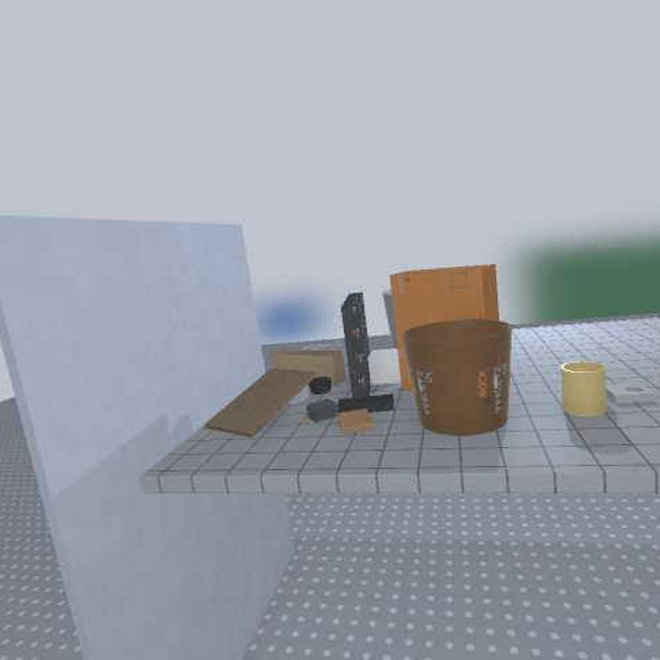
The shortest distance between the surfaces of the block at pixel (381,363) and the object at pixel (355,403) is 5.3 inches.
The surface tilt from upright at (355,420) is 88°.
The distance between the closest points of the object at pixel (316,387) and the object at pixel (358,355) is 2.0 inches.
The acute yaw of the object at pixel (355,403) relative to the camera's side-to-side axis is 7°.
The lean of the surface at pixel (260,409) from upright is 74°.
